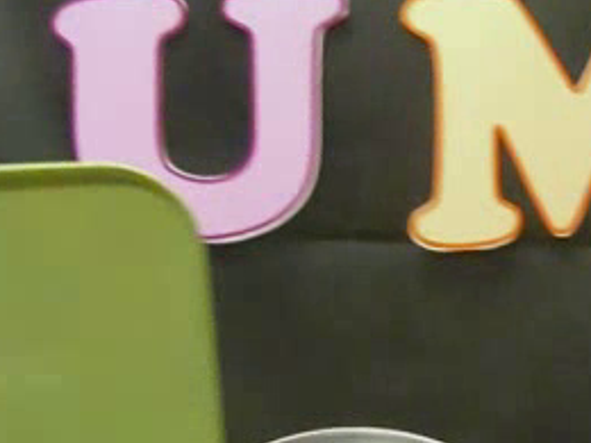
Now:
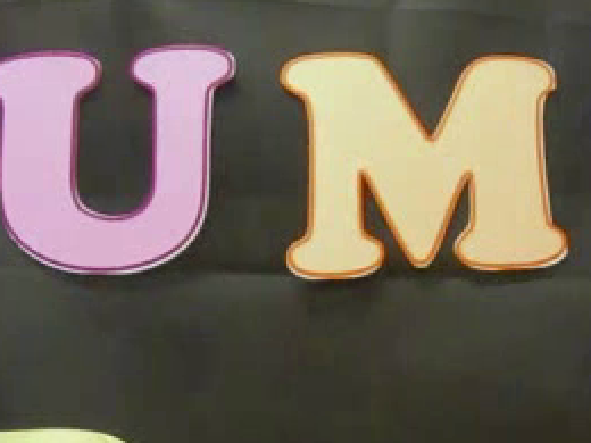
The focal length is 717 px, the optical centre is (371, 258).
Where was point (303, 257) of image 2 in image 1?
[429, 225]
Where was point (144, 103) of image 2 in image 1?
[240, 47]
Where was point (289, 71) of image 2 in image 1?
[411, 9]
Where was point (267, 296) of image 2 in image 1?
[384, 269]
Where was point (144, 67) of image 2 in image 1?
[238, 5]
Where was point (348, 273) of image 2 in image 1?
[480, 244]
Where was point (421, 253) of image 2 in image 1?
[563, 220]
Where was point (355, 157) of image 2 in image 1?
[489, 109]
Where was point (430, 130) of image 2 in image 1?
[575, 79]
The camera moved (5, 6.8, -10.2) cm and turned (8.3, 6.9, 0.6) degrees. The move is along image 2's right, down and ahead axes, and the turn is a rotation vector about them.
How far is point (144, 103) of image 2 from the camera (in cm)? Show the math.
Same point in image 1: (240, 47)
Lens distortion: too large to triangulate
Depth by eye ≈ 77.9 cm
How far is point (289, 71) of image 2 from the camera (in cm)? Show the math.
Same point in image 1: (411, 9)
Lens distortion: too large to triangulate
Depth by eye ≈ 80.3 cm
